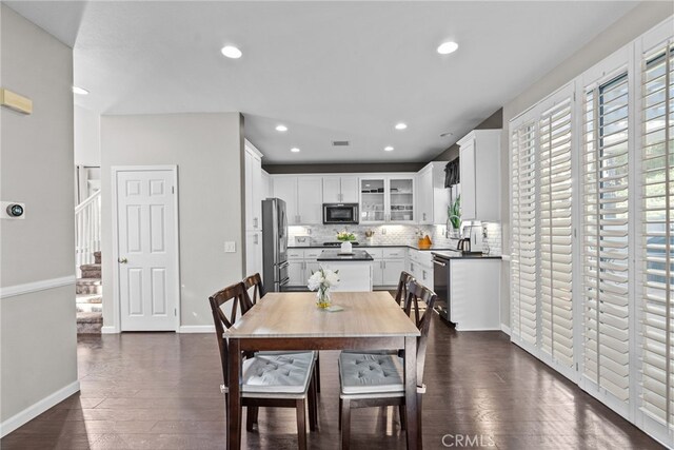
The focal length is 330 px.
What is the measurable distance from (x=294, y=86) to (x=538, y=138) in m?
2.42

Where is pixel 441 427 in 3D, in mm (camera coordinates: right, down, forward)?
(675, 1302, 2152)

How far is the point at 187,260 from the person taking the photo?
13.7 ft

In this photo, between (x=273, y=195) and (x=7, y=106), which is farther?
(x=273, y=195)

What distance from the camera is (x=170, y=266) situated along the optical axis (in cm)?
419

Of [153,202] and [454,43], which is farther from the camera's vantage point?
[153,202]

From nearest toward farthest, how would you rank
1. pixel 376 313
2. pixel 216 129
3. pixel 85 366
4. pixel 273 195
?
pixel 376 313 < pixel 85 366 < pixel 216 129 < pixel 273 195

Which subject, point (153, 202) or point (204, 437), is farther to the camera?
point (153, 202)

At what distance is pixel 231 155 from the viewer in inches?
163

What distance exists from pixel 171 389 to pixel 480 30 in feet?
12.0

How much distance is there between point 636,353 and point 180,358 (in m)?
3.73

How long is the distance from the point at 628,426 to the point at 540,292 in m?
1.21

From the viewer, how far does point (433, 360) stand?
10.7 ft

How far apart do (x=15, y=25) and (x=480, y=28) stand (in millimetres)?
3204

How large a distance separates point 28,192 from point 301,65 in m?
2.27

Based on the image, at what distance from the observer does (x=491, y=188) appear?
412 centimetres

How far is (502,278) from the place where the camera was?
13.3 ft

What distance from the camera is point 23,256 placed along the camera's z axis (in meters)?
2.29

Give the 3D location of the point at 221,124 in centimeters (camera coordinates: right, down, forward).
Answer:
(-143, -124, 414)

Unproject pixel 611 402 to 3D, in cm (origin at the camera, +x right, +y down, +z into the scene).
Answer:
(191, 123, 233)

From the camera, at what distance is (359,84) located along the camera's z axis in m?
3.35

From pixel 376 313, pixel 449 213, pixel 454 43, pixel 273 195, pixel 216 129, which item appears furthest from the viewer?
pixel 273 195

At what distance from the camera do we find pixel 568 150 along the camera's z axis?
2.73 meters
